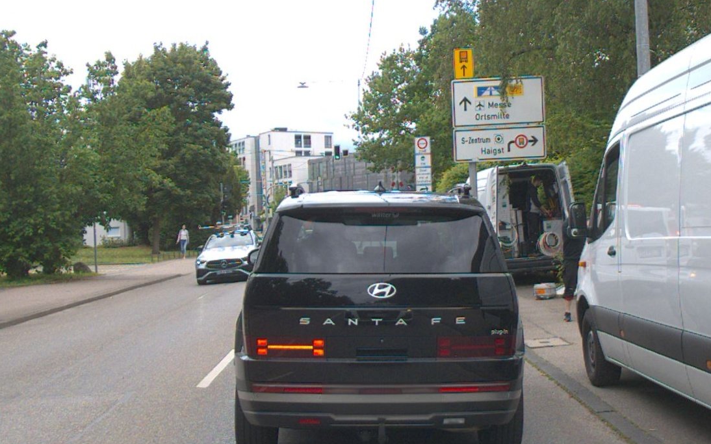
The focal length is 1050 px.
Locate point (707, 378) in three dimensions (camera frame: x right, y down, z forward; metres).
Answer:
(2.19, 0.93, 6.49)

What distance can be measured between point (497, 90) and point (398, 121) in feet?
133

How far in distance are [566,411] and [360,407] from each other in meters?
3.01

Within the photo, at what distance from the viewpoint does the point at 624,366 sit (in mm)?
9326

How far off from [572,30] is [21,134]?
17.9m

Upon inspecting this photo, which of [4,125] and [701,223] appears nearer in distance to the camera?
[701,223]

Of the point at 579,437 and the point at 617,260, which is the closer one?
the point at 579,437

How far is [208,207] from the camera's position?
71.0m

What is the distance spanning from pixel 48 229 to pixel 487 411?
28893mm

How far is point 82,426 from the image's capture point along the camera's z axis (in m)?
8.06

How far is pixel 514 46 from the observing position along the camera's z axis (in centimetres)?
2523

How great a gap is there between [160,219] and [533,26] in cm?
4237

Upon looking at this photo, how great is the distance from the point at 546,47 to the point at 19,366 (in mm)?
13415

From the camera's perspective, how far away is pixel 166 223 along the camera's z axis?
237 feet

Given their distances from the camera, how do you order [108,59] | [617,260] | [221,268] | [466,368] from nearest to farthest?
1. [466,368]
2. [617,260]
3. [221,268]
4. [108,59]

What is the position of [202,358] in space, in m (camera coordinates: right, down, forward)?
(-1.73, 1.47, 11.95)

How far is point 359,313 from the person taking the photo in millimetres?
6101

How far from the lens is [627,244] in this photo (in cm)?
827

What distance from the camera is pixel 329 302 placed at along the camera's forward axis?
6.17 meters

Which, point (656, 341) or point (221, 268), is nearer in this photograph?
point (656, 341)

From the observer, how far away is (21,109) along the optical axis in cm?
3232

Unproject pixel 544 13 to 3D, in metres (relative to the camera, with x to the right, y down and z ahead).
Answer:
(3.74, -3.91, 20.61)

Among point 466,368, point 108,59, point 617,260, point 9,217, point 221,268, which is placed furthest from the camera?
point 108,59
